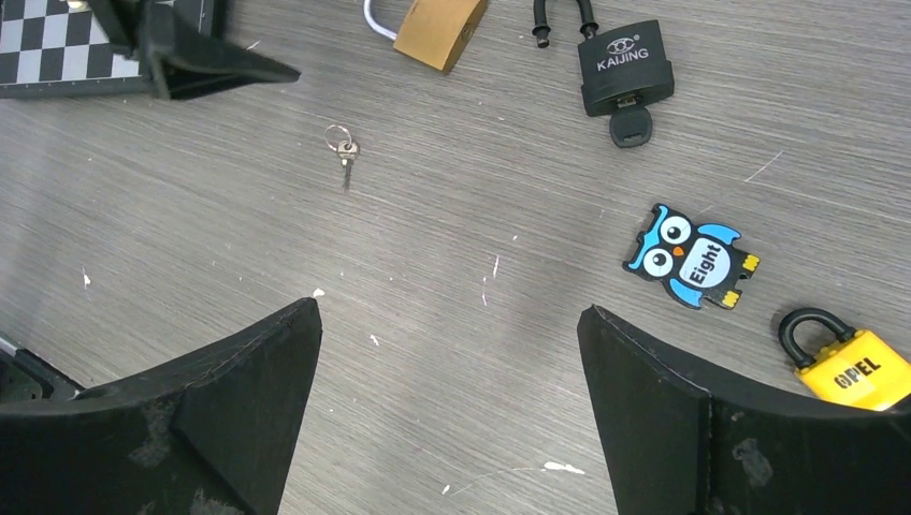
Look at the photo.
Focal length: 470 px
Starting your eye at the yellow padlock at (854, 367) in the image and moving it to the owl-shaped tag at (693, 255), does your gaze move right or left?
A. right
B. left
B.
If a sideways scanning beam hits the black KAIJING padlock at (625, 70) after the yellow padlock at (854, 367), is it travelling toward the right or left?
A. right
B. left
B.
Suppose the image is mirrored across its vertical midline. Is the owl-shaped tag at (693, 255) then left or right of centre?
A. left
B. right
A.
